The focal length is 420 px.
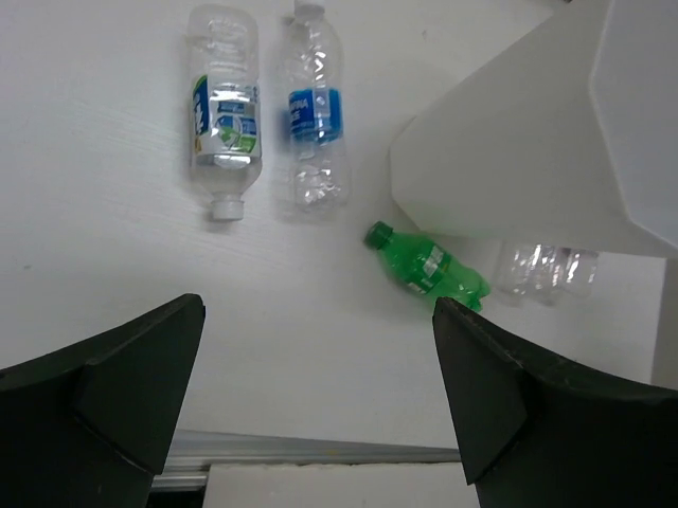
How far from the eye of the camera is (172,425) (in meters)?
0.12

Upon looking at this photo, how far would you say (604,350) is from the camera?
2.246 ft

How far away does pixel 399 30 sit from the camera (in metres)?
0.52

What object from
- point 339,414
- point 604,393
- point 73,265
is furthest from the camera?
point 339,414

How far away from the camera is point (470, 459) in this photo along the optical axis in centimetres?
11.0

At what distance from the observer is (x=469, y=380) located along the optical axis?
110 millimetres

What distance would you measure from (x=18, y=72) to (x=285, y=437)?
445mm

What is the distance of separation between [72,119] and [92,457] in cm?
39.5

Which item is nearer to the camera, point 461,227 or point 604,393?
point 604,393

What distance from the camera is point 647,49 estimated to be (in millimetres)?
267

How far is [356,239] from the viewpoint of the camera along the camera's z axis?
1.646 ft

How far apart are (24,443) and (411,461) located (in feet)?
1.80

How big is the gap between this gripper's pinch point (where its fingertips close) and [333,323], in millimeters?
346

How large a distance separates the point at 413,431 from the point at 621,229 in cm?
37.0

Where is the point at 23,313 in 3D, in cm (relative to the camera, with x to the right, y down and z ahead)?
(-27.7, 5.0, 37.0)

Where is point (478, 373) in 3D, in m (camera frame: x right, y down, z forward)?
(0.037, 0.029, 0.104)

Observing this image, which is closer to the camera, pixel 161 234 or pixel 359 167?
pixel 161 234

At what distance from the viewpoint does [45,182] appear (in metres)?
0.38

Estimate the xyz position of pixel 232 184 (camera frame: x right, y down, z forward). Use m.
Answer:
(-0.094, -0.070, 0.398)

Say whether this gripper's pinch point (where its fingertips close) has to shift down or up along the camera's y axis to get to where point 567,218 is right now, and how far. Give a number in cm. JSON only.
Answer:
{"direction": "up", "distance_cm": 4.6}

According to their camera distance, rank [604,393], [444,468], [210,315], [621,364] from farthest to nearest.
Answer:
[621,364] → [444,468] → [210,315] → [604,393]

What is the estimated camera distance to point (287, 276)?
468mm

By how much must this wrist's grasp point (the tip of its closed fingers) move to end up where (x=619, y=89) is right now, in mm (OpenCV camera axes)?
(183, -121, 104)

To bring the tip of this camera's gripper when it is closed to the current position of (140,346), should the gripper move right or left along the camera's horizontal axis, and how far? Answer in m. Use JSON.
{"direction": "left", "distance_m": 0.042}

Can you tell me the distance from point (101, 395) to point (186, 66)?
417 millimetres

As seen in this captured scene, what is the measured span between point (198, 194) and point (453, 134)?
10.18 inches

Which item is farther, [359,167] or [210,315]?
[359,167]
